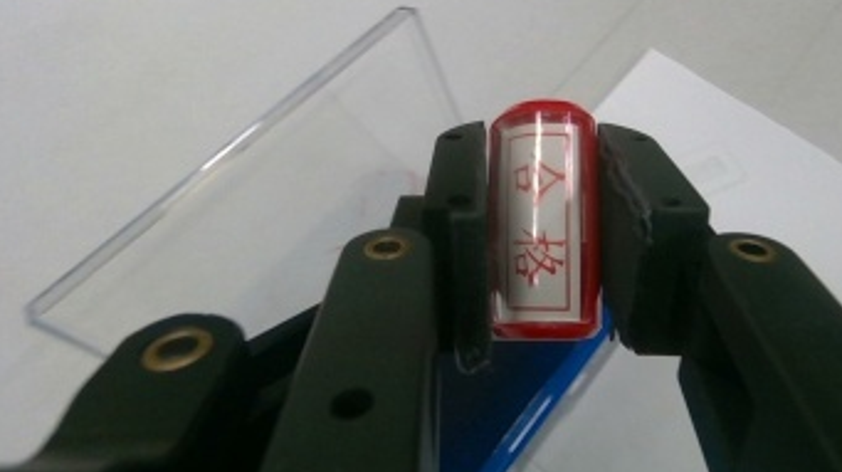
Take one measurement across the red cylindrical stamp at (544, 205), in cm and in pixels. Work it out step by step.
Physical size ≈ 4.6 cm
Edge pixels: (544, 102), (544, 337)
Apparent size = 337 - 102 = 235 px
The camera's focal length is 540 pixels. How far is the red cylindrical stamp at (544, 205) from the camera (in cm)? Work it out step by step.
Distance = focal length · physical size / apparent size = 540 · 4.6 / 235 = 10.6 cm
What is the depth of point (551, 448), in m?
0.208
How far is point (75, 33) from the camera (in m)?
0.282
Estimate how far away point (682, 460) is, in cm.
20.7
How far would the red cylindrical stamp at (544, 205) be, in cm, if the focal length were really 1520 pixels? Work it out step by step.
Distance = focal length · physical size / apparent size = 1520 · 4.6 / 235 = 29.8 cm
